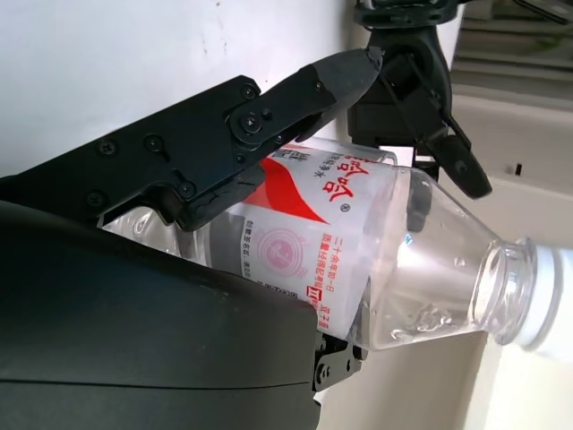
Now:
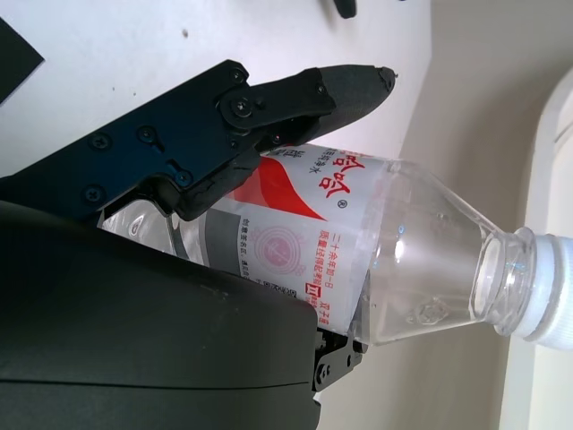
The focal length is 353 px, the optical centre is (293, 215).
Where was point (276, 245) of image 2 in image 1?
moved
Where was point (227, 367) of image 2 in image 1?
on the gripper
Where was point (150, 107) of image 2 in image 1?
on the gripper
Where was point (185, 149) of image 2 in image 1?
moved
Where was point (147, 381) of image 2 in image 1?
on the gripper
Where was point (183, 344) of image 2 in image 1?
on the gripper
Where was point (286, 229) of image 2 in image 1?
moved
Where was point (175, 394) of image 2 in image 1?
on the gripper
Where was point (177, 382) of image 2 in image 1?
on the gripper
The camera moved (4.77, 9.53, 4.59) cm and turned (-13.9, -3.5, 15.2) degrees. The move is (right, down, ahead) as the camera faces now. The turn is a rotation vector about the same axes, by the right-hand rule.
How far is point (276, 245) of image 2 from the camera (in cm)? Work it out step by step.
Match in image 1: it moved, so can't triangulate
Depth ≈ 9.8 cm
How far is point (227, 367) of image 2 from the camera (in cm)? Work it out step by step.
Match in image 1: it moves with the camera, so can't triangulate
Depth ≈ 7.0 cm
